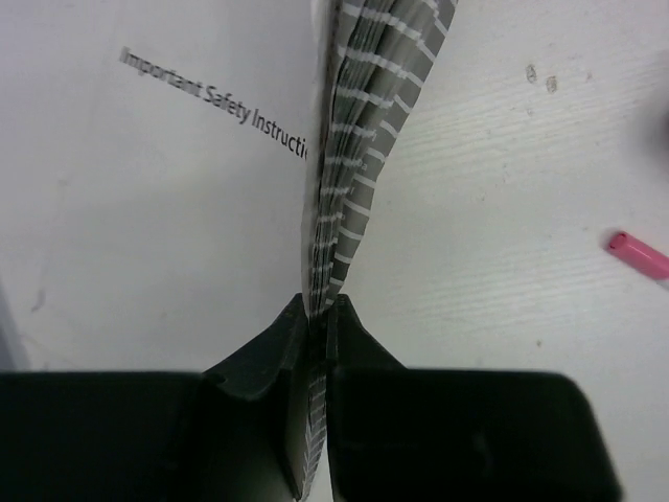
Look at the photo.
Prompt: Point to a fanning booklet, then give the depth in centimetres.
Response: (361, 157), 14.3 cm

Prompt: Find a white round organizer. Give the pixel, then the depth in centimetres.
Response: white round organizer not visible

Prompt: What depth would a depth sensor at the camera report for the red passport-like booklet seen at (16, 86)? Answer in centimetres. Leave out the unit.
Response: not in frame

